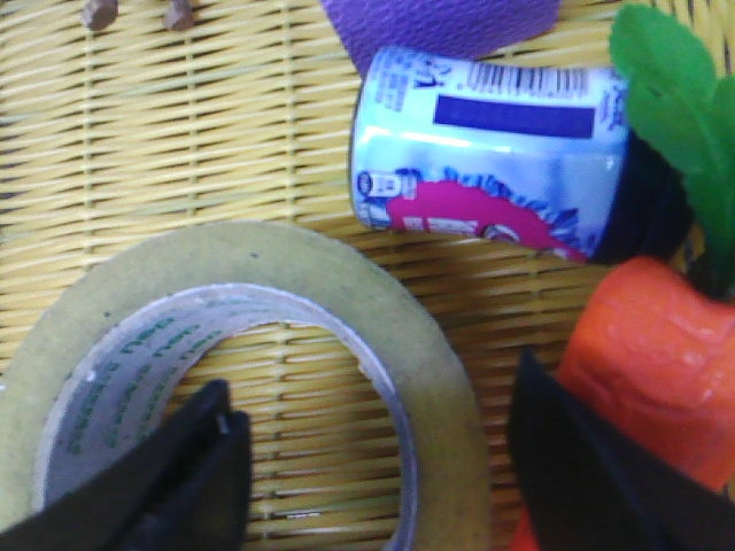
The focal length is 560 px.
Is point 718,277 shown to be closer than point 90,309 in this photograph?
Yes

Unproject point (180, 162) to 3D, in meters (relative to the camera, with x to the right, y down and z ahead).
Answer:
(-0.061, -0.033, 0.190)

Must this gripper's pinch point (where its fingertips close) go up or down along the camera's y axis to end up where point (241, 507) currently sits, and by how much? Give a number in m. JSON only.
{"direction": "down", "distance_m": 0.018}

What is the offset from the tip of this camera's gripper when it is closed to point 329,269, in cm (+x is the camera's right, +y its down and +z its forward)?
(-1.1, -3.0, 0.7)

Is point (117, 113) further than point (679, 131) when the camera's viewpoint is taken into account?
Yes

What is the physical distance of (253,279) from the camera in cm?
12.5

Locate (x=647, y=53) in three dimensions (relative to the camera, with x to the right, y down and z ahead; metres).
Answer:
(0.060, -0.044, 0.121)

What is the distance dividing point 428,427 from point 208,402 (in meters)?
0.044

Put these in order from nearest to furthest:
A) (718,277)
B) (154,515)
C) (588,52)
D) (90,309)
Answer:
(154,515)
(718,277)
(90,309)
(588,52)

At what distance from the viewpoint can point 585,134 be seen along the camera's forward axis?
0.404 ft

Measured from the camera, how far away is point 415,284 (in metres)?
0.173

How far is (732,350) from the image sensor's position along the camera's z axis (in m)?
0.102

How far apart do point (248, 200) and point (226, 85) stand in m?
0.041

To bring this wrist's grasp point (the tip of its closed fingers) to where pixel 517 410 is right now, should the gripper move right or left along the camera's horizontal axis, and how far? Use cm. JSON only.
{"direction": "right", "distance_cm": 2.7}

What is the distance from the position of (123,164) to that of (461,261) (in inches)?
4.62

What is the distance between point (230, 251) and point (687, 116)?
99 millimetres

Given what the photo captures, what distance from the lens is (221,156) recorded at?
0.188m

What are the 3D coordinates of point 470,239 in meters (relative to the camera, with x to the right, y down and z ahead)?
(0.032, -0.007, 0.170)

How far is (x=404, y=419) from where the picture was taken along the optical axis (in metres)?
0.115

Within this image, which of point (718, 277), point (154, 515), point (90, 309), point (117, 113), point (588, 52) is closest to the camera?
point (154, 515)

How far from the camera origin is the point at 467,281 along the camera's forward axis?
0.170 m

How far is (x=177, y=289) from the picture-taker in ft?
0.417

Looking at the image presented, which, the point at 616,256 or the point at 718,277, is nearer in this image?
the point at 718,277

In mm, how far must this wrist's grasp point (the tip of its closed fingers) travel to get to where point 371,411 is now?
51

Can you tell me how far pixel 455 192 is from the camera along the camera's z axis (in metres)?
0.134

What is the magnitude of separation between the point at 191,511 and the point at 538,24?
5.98 inches
